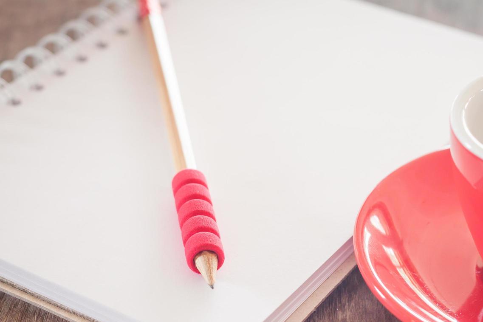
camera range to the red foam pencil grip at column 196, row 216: 31cm
